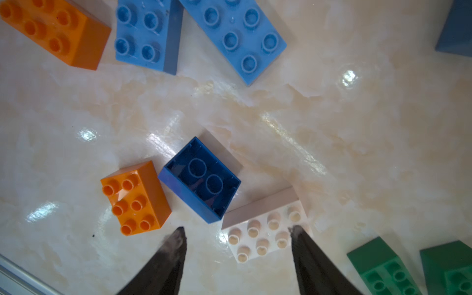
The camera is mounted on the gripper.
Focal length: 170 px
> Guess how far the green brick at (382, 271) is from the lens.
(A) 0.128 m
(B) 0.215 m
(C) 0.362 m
(A)
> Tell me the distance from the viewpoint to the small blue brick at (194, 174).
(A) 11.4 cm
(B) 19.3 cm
(A)
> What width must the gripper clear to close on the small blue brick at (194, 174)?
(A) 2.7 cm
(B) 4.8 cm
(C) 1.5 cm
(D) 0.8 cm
(B)
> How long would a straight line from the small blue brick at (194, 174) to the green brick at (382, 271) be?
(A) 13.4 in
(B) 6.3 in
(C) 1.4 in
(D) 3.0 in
(B)
